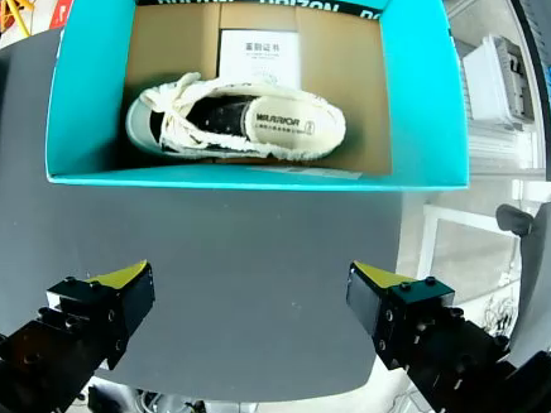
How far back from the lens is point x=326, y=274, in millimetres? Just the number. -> 373
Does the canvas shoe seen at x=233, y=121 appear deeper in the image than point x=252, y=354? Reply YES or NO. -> NO
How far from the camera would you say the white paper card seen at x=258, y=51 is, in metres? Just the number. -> 0.322
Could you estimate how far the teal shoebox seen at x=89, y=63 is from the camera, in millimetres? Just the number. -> 209
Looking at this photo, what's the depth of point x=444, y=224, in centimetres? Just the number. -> 61.6
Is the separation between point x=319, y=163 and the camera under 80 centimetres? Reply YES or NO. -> YES
